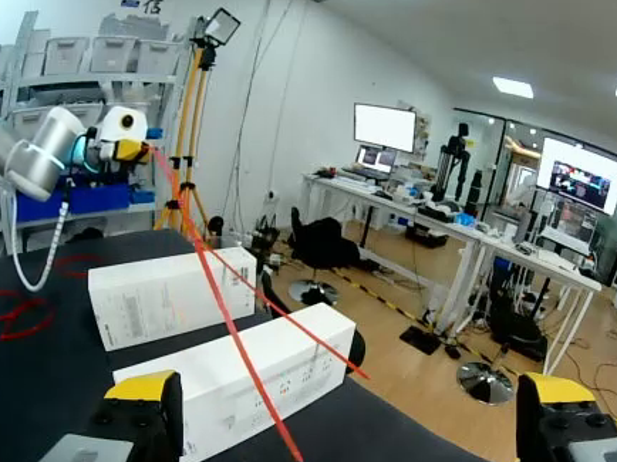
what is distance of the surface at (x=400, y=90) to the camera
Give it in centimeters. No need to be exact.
393
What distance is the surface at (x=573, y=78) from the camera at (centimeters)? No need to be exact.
206
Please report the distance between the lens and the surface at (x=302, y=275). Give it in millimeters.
2422
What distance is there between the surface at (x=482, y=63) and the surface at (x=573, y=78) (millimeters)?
1248
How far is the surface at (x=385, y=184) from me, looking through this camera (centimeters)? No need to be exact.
227
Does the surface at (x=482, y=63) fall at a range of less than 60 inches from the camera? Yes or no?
No
